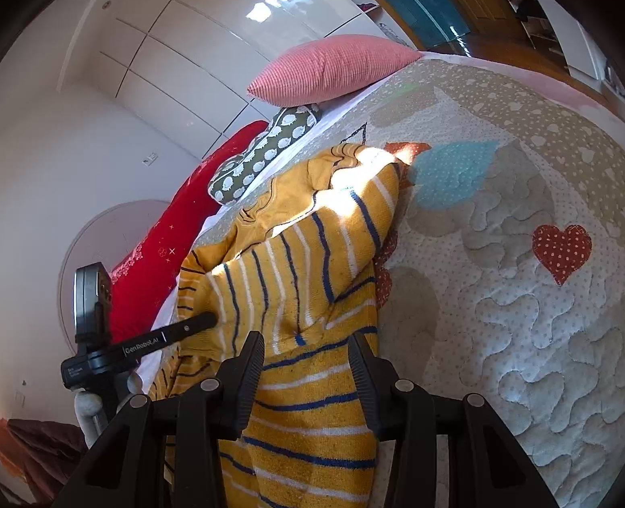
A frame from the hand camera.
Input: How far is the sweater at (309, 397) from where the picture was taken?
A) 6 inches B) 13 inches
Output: A
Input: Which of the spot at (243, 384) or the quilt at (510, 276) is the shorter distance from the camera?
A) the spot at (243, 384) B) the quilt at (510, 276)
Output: A
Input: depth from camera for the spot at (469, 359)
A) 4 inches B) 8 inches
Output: A
